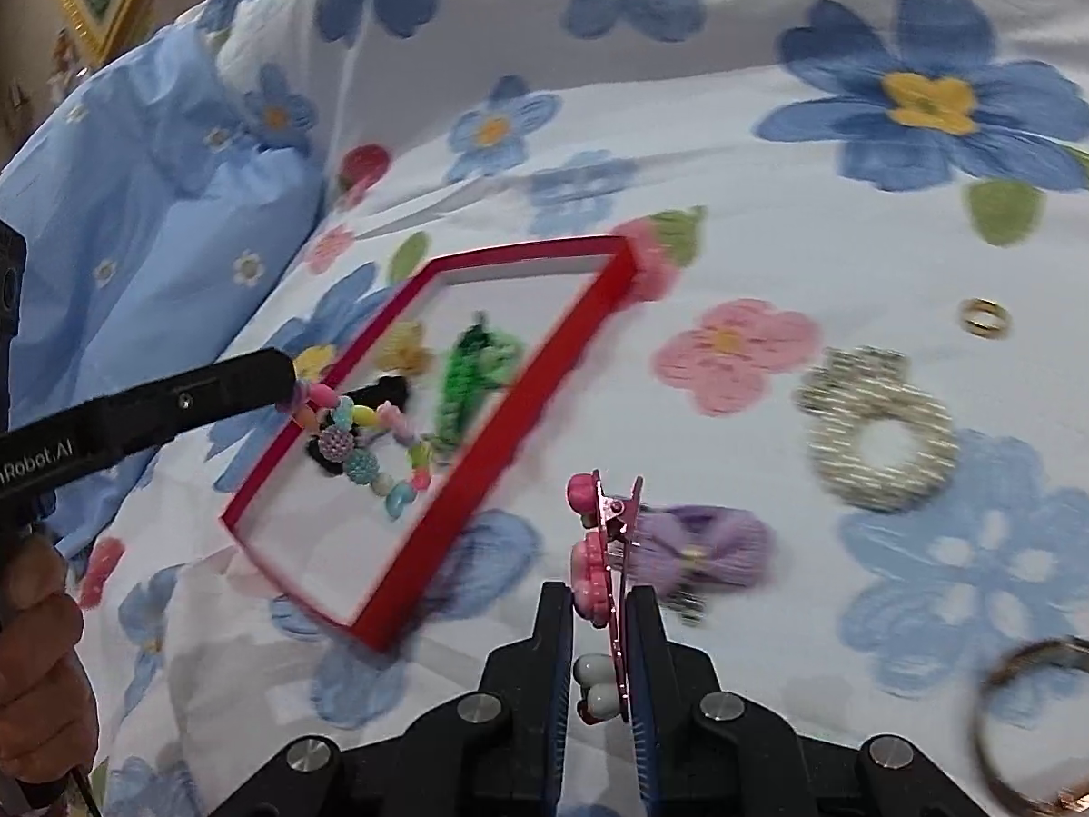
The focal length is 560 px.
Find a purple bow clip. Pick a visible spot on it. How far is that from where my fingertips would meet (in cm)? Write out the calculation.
Where the fingertips would meet: at (596, 608), depth ≈ 12.9 cm
Purple bow clip: at (688, 543), depth ≈ 19.6 cm
Forward = object depth − fingertip depth = 19.6 − 12.9 = 6.7 cm
Right of the fingertips ≈ 3.3 cm
Down from the fingertips ≈ -0.5 cm
Total distance = √(forward² + right² + down²) = √(6.7² + 3.3² + (-0.5)²) = 7.5 cm
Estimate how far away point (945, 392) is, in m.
0.198
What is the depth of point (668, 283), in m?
0.329
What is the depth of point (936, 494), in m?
0.176
